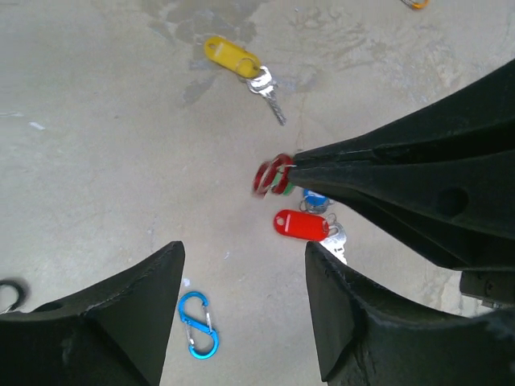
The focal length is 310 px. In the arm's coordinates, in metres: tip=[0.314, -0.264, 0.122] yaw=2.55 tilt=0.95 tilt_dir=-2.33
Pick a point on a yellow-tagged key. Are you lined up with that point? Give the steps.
Yellow-tagged key: at (224, 52)
Going straight down, the gripper lands at: (218, 239)
Offset right in the image ~ 0.000 m
Offset up in the image ~ 0.152 m
Image right, in the arm's axes = (cos(yaw), sin(yaw)) = (cos(2.55), sin(2.55)) = (-0.830, 0.558)
Image up, in the arm's axes = (-sin(yaw), cos(yaw)) = (-0.558, -0.830)
Move = offset right * image right + offset up * image up = 0.000 * (-0.830, 0.558) + 0.152 * (-0.558, -0.830) = (-0.085, -0.126) m
Goal = tip + move = (0.314, -0.264) + (-0.085, -0.126) = (0.229, -0.390) m
Distance to move = sqrt((-0.085)**2 + (-0.126)**2) = 0.152 m
Lined up (within 0.02 m)? 0.152 >= 0.02, so no
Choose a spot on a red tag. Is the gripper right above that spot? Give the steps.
Red tag: at (302, 225)
Going straight down, the gripper lands at: (218, 239)
Offset right in the image ~ 0.071 m
Offset up in the image ~ 0.011 m
Image right, in the arm's axes = (cos(yaw), sin(yaw)) = (cos(2.55), sin(2.55)) = (-0.830, 0.558)
Image up, in the arm's axes = (-sin(yaw), cos(yaw)) = (-0.558, -0.830)
Move = offset right * image right + offset up * image up = 0.071 * (-0.830, 0.558) + 0.011 * (-0.558, -0.830) = (-0.065, 0.030) m
Goal = tip + move = (0.314, -0.264) + (-0.065, 0.030) = (0.249, -0.234) m
Distance to move = sqrt((-0.065)**2 + 0.030**2) = 0.072 m
Lined up (within 0.02 m)? 0.072 >= 0.02, so no
